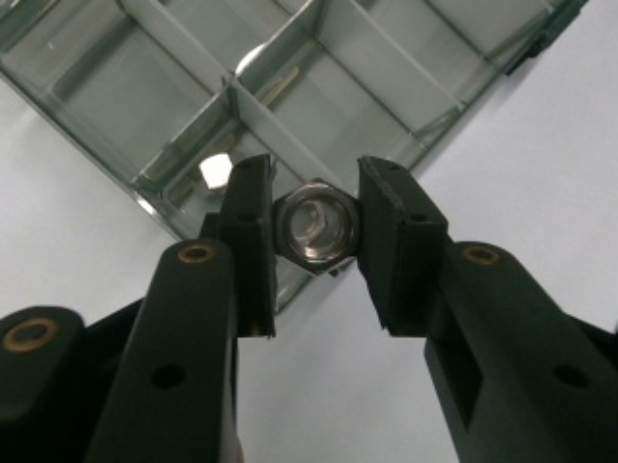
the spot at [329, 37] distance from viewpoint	17.2 centimeters
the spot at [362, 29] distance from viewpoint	15.1 centimeters
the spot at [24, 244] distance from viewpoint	16.6 centimeters
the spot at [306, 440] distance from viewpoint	17.8 centimeters
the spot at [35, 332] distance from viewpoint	6.1 centimeters
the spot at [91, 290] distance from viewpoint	16.9 centimeters
